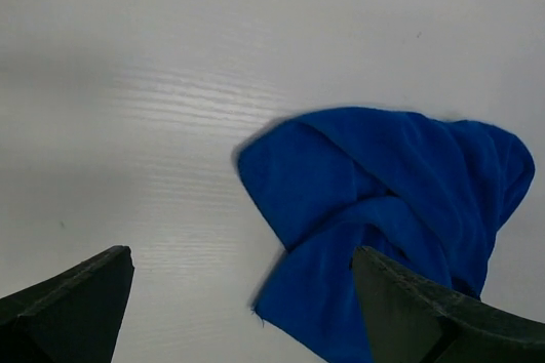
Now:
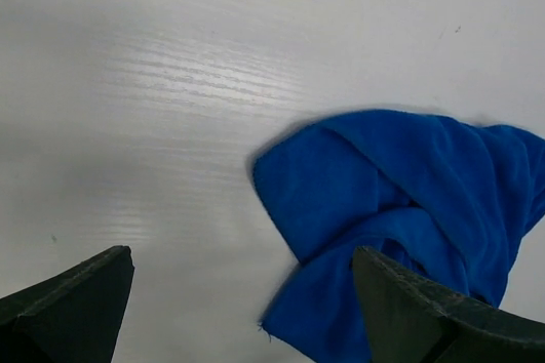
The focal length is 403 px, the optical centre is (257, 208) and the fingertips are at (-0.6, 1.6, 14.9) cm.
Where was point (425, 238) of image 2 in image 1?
[403, 224]
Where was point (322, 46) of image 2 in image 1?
[295, 52]
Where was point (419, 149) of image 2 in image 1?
[391, 142]
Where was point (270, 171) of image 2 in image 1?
[254, 163]
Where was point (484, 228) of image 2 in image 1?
[460, 215]
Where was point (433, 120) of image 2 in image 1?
[402, 116]
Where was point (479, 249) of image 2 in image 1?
[456, 235]
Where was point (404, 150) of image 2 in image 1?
[378, 143]
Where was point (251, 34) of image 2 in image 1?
[230, 43]
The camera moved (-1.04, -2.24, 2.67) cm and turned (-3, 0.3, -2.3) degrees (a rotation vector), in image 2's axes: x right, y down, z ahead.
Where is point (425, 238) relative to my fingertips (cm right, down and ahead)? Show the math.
Same point in image 1: (403, 224)
Lens distortion: small
Without the rotation = (403, 224) rotated by (3, -0.3, 2.3) degrees = (400, 209)
Parallax in y = 209 - 238 = -29 px
Pixels from centre = 209 - 208 = 1 px
Depth = (focal length * move down - pixels from centre * move ahead) / parallax = (403 * (-2.24) - 1 * 2.67) / (-29) = (-902.72 - 2.67) / (-29) = -905.39 / (-29) = 31.2 cm
Right of the camera = (x - centre x) * depth / focal length = (425 - 257) * 31.2 / 403 = 13.0 cm
Down from the camera = (y - centre y) * depth / focal length = (238 - 208) * 31.2 / 403 = 2.3 cm
Offset = (right, down, depth) - fingertips = (13.0, 2.3, 31.2) - (-0.6, 1.6, 14.9) = (13.6, 0.7, 16.3) cm
Between the fingers? no
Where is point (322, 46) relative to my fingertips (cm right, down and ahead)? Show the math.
Same point in image 1: (295, 52)
Lens distortion: small
Without the rotation = (295, 52) rotated by (3, -0.3, 2.3) degrees = (300, 29)
Parallax in x = 300 - 322 = -22 px
Pixels from centre = 300 - 257 = 43 px
Depth = (focal length * move right - pixels from centre * move ahead) / parallax = (403 * (-1.04) - 43 * 2.67) / (-22) = (-419.12 - 114.81) / (-22) = -533.93 / (-22) = 24.3 cm
Right of the camera ~ 4.0 cm
Down from the camera ~ -9.9 cm
Offset = (right, down, depth) - fingertips = (4.0, -9.9, 24.3) - (-0.6, 1.6, 14.9) = (4.6, -11.5, 9.4) cm
Between the fingers? no
